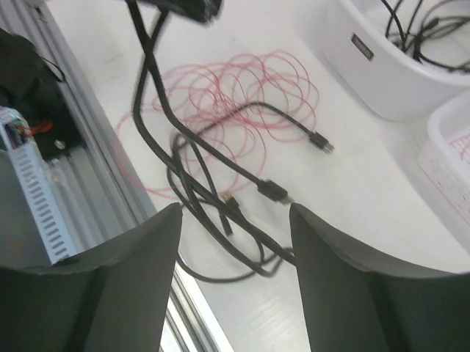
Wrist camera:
### quick check: the small plug seen at (317,139) left or right of the tool tip
right

